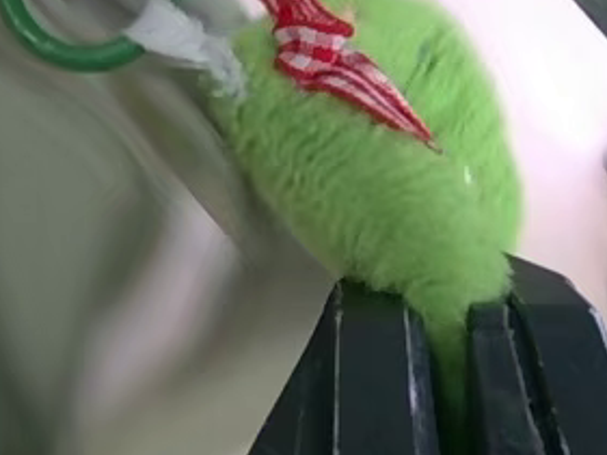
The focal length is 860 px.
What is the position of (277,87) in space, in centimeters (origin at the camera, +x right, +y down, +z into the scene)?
(-0.3, -1.6, 9.7)

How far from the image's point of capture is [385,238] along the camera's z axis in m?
0.085

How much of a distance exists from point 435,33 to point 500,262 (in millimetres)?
34

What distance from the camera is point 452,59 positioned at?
0.335 ft

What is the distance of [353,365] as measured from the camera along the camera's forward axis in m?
0.072

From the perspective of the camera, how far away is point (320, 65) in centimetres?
9.5

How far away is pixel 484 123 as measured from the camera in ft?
0.323

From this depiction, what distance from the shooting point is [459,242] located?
83 mm

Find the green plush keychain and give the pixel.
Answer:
(366,164)

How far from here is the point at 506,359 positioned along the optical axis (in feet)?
0.236

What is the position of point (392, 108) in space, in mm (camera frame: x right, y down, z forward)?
(10, -13, 92)

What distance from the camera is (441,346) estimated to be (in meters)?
0.078

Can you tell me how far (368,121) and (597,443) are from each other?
0.141 feet
